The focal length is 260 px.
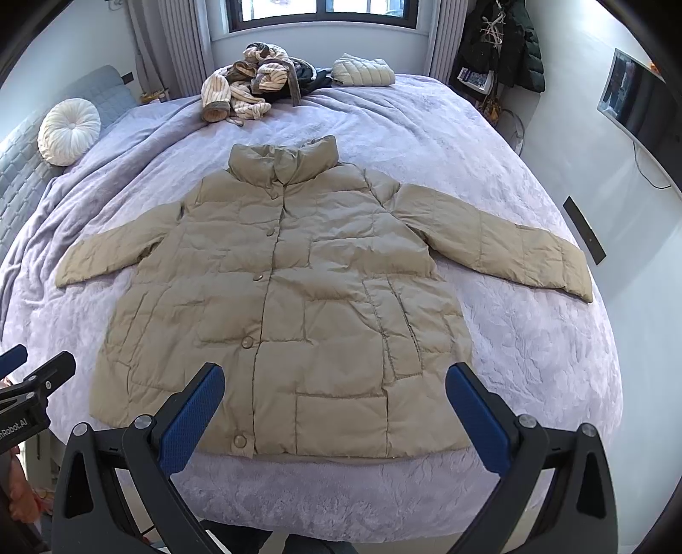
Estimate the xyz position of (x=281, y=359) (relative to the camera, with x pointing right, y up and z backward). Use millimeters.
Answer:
(-61, -81, -295)

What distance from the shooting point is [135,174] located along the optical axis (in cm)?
60.6

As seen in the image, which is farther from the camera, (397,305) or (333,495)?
(397,305)

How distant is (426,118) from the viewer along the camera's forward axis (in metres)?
0.74

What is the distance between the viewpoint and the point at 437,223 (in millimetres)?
418

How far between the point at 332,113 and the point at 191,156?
1.556 feet

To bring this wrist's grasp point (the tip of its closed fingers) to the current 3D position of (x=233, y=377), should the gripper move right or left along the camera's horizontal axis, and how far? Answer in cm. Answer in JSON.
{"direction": "left", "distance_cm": 11.8}

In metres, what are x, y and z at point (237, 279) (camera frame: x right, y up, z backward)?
(-0.143, 0.015, -0.370)

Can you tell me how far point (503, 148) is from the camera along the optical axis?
61.1 cm

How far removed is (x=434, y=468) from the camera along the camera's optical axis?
0.787 feet

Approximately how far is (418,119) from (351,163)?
1.490 feet

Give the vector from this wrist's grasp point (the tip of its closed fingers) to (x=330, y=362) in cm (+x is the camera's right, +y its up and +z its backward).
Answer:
(-0.5, -4.7, -16.4)

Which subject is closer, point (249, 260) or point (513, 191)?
point (249, 260)

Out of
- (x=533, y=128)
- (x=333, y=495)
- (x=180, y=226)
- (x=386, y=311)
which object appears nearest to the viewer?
(x=333, y=495)

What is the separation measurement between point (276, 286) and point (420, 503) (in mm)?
341

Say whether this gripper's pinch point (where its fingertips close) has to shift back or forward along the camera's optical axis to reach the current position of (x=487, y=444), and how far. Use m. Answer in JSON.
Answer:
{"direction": "back", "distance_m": 0.062}

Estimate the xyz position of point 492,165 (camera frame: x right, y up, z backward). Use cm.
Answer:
(43.9, 34.5, -57.1)

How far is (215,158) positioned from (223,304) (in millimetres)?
503

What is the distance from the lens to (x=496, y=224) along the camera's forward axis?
1.455 ft

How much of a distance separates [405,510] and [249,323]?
0.999 ft

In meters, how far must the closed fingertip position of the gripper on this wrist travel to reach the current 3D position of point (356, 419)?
0.17

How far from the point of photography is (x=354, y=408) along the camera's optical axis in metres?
0.26

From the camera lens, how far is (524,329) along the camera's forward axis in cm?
33.7

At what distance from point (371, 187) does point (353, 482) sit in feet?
1.56

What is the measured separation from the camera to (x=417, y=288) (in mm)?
361

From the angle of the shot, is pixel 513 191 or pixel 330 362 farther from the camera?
pixel 513 191

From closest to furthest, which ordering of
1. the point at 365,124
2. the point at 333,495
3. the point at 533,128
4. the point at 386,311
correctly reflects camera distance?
the point at 333,495, the point at 386,311, the point at 365,124, the point at 533,128
